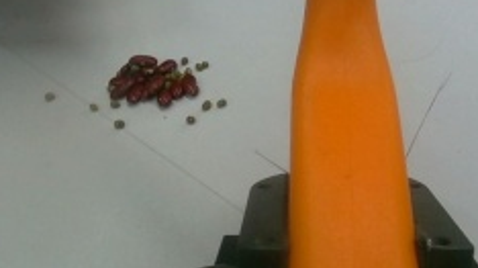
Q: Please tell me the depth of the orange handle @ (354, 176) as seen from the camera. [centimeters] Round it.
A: 9 cm.
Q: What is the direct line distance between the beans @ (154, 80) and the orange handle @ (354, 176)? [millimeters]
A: 206 mm.
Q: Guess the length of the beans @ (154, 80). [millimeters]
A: 51 mm.
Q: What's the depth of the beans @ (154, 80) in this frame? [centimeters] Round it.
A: 26 cm.
